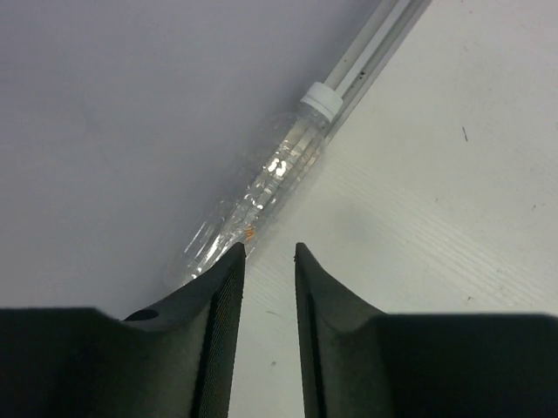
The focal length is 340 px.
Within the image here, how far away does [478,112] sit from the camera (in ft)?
0.933

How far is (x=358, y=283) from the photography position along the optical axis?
30.3 centimetres

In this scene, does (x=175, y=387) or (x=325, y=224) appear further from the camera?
(x=325, y=224)

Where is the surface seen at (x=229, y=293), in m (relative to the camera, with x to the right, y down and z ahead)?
(-0.020, 0.030, 0.125)

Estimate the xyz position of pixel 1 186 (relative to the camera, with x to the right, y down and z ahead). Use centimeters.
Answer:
(-17.6, -1.6, 20.9)

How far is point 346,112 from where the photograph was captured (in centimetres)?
30.3

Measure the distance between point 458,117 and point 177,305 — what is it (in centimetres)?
28.4

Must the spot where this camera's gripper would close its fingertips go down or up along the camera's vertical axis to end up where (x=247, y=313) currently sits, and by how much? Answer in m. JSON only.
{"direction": "down", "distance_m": 0.072}

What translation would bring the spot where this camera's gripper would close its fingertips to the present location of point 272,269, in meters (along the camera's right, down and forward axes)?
(-0.003, 0.029, 0.168)

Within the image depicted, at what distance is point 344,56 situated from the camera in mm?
309

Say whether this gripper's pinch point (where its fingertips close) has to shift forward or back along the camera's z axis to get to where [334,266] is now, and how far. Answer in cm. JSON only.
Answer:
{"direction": "forward", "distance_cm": 15.9}

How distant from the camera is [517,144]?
0.918ft

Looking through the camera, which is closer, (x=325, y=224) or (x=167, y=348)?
(x=167, y=348)

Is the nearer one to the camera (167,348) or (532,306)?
(167,348)

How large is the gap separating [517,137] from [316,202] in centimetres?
17.6

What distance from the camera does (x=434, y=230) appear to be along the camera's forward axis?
0.292 metres

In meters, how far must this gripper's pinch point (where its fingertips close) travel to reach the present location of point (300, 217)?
0.166

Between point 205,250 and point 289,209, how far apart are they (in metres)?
0.086

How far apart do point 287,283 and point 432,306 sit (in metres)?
0.128

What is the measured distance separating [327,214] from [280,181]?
0.053 meters

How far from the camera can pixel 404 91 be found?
29.4cm

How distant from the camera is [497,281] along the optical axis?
0.284 meters

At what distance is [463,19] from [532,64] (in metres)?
0.067

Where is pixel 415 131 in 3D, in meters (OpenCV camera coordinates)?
(0.113, -0.070, 0.293)

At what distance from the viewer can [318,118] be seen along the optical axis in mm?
299
